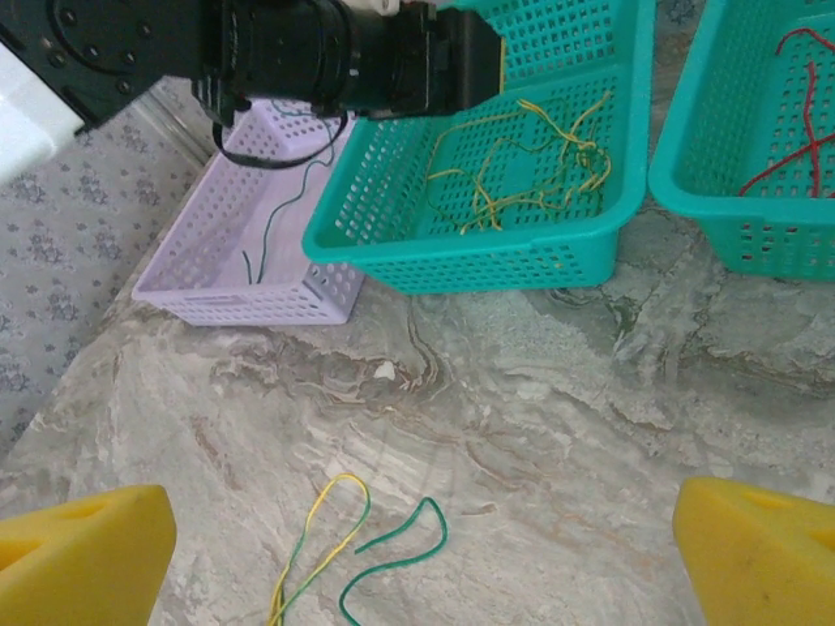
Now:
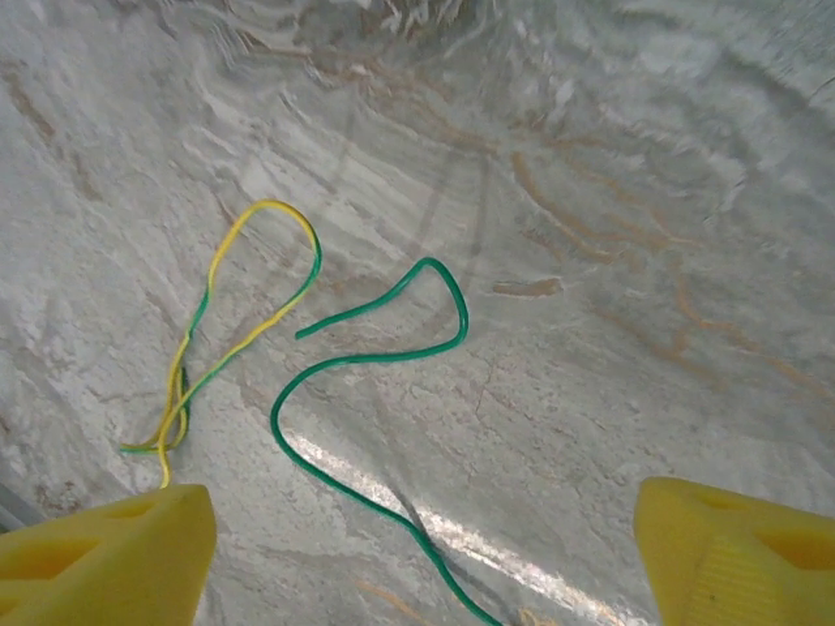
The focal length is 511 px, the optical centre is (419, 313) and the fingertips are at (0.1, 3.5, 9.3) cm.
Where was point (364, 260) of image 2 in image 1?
[393, 506]
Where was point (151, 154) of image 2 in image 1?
[275, 460]
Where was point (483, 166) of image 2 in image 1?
[452, 449]
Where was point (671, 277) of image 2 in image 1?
[547, 494]
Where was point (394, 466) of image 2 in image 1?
out of view
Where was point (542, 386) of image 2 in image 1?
[492, 566]
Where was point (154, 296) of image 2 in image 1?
[267, 545]
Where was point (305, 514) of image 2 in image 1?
out of view
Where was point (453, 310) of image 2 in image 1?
[441, 527]
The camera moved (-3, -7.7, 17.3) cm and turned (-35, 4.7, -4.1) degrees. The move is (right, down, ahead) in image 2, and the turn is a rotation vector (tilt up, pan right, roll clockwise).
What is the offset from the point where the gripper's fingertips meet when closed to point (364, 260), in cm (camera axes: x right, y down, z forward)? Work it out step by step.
Same point in image 1: (393, 506)
Lens distortion: small
Corrected for the turn = (393, 506) rotated by (35, -4.7, 4.1) degrees = (349, 179)
Disparity in y = 179 - 260 = -81 px
Pixels from centre = 179 - 313 = -134 px
Depth = (focal length * move down - pixels from centre * move ahead) / disparity = (511 * (-7.7) - (-134) * 17.3) / (-81) = (-3934.7 - (-2318.2)) / (-81) = -1616.5 / (-81) = 20.0 cm
Right of the camera = (x - centre x) * depth / focal length = (364 - 419) * 20.0 / 511 = -2.2 cm
Down from the camera = (y - centre y) * depth / focal length = (260 - 313) * 20.0 / 511 = -2.1 cm
Offset = (right, down, depth) - fingertips = (-2.2, -2.1, 20.0) - (0.1, 3.5, 9.3) = (-2.3, -5.6, 10.7) cm
If I closed now, would that point be between the fingertips? no
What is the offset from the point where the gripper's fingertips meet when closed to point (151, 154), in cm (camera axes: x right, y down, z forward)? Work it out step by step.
Same point in image 1: (275, 460)
Lens distortion: small
Corrected for the turn = (275, 460) rotated by (35, -4.7, 4.1) degrees = (225, 124)
Disparity in x = 225 - 151 = 74 px
Pixels from centre = 225 - 419 = -194 px
Depth = (focal length * move right - pixels from centre * move ahead) / disparity = (511 * (-3) - (-194) * 17.3) / 74 = (-1533 - (-3356.2)) / 74 = 1823.2 / 74 = 24.6 cm
Right of the camera ≈ -13.0 cm
Down from the camera ≈ -7.8 cm
Offset = (right, down, depth) - fingertips = (-13.0, -7.8, 24.6) - (0.1, 3.5, 9.3) = (-13.1, -11.3, 15.3) cm
If I closed now, would that point be between the fingertips? no
